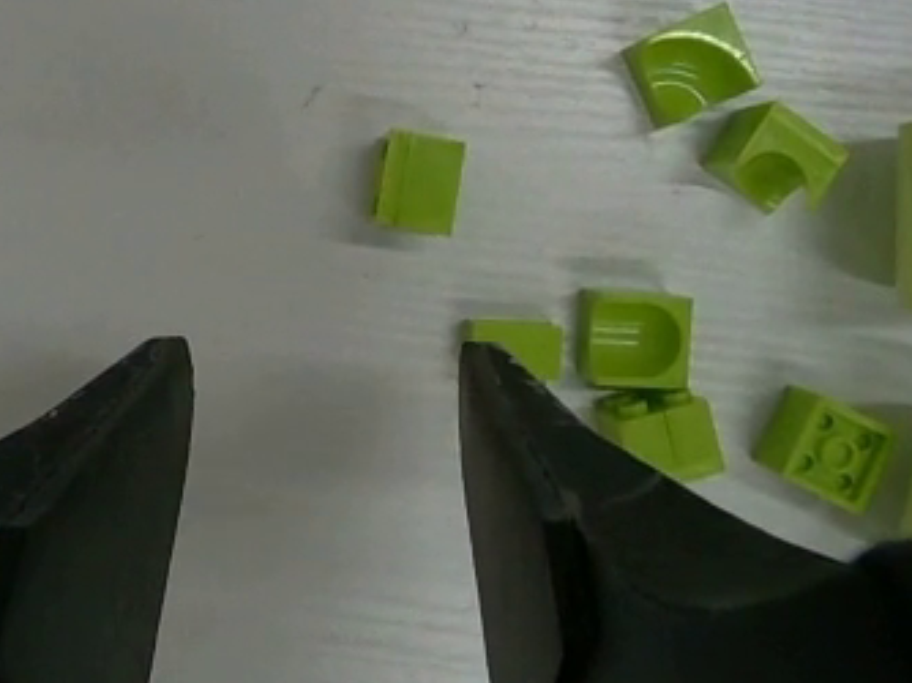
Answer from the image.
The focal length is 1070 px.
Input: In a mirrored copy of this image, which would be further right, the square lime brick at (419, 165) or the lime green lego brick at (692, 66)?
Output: the square lime brick
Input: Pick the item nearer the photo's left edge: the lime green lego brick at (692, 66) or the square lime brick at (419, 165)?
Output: the square lime brick
